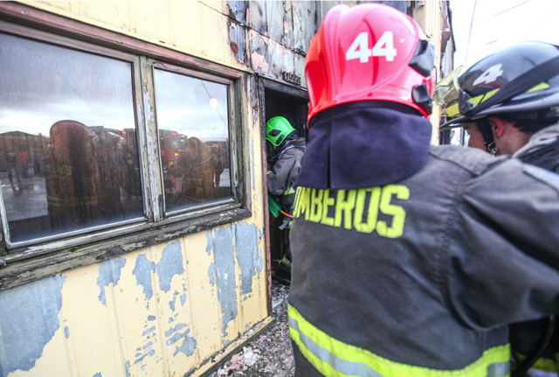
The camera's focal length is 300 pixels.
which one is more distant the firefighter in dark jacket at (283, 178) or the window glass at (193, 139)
the firefighter in dark jacket

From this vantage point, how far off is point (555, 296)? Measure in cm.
84.2 cm

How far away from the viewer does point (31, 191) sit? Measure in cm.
145.1 cm

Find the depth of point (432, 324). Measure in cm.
91.3 cm

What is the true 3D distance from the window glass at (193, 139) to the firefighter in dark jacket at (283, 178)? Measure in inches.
45.0 in

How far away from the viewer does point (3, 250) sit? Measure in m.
1.369 m

